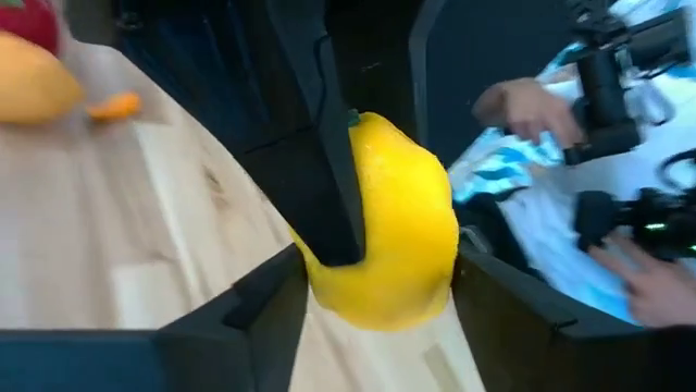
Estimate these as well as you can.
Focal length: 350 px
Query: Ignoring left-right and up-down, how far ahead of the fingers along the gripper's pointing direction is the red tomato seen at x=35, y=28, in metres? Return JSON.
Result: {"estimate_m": 0.175}
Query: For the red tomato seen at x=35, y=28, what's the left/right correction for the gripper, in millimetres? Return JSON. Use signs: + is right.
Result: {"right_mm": -232}
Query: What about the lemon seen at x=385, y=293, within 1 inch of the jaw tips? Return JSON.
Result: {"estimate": true}
